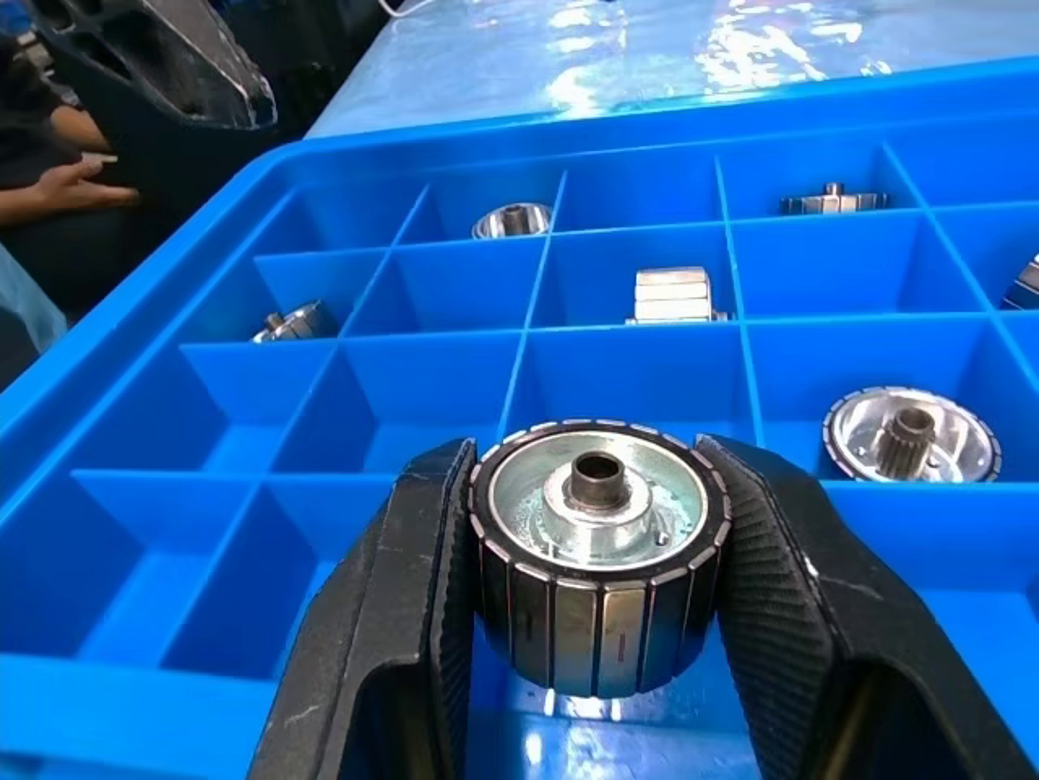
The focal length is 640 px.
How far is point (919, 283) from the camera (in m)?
0.173
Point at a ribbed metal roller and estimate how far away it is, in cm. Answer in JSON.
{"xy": [601, 519], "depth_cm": 7.7}
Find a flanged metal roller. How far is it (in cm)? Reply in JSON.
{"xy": [885, 434], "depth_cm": 13.6}
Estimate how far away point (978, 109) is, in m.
0.185
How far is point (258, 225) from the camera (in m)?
0.225
